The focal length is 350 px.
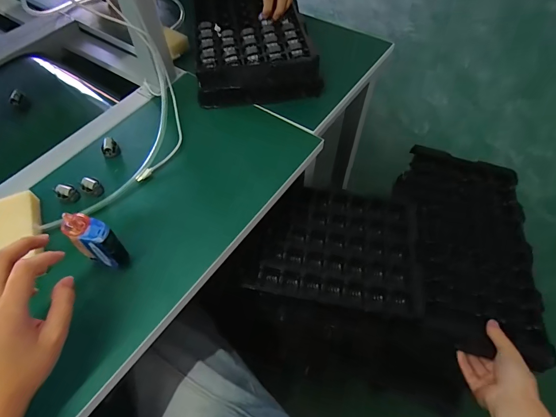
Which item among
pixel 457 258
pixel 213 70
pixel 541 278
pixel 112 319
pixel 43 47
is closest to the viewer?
pixel 112 319

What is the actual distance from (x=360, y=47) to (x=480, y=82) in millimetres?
1318

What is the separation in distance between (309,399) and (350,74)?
0.65 metres

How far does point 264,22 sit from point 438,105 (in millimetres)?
1146

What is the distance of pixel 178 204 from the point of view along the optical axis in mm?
493

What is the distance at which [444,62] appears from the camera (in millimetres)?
1762

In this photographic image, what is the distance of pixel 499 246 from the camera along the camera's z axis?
622 millimetres

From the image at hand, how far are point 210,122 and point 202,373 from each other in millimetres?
378

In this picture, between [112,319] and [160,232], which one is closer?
[112,319]

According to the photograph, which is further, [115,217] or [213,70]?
[213,70]

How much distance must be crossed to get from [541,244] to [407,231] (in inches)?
39.77

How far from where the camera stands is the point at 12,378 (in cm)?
29.3

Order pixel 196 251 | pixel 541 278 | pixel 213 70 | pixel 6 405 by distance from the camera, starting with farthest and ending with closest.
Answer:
pixel 541 278 > pixel 213 70 > pixel 196 251 > pixel 6 405

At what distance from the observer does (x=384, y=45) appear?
0.69m

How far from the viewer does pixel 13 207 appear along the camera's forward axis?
1.428 feet

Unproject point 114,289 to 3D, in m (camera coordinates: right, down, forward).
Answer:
(-0.196, 0.097, 0.417)

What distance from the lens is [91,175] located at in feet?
1.63

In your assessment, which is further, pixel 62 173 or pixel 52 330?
pixel 62 173

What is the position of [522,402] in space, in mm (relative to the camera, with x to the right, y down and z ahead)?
(277, 220, 425)

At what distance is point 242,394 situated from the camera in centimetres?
48.5

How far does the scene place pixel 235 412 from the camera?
46.3 cm

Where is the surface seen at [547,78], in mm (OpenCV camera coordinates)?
(1255, -613, 1692)

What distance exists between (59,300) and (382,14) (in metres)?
2.23
